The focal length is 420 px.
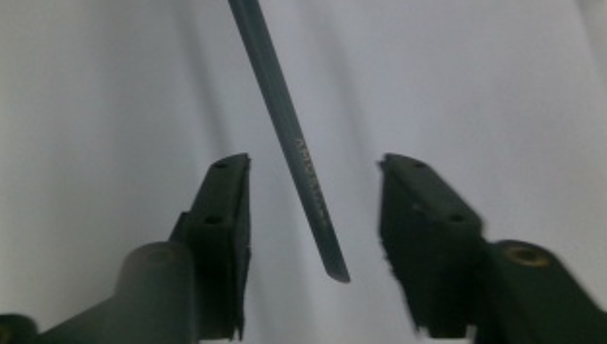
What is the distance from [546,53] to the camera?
202mm

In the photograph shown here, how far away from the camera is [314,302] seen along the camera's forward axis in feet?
0.541

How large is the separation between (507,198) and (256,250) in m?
0.110

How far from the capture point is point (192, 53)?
0.576 ft

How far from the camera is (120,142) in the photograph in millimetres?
164

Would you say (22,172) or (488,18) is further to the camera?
(488,18)

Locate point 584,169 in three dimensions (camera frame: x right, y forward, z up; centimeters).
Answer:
(12.5, 19.3, 0.1)

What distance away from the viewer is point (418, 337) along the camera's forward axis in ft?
0.552

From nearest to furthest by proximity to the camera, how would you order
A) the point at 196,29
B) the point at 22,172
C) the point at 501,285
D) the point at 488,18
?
1. the point at 501,285
2. the point at 22,172
3. the point at 196,29
4. the point at 488,18

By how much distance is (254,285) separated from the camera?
16.2cm

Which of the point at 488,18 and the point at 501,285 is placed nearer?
the point at 501,285

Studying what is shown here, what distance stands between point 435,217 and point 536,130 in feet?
0.479

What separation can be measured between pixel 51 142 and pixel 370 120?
13.1 centimetres

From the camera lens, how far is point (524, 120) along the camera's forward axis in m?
0.193

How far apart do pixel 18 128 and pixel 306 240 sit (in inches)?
4.84

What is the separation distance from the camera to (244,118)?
0.570ft

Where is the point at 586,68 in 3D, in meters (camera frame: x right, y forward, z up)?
(0.133, 0.203, 0.049)

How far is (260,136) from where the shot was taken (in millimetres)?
173

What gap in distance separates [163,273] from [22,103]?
13.9 cm

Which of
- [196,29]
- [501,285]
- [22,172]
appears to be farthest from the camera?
[196,29]

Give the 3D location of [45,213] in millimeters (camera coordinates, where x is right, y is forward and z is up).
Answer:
(-99, 155, -16)

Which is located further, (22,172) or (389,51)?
(389,51)

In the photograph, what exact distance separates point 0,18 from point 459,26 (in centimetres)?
20.1
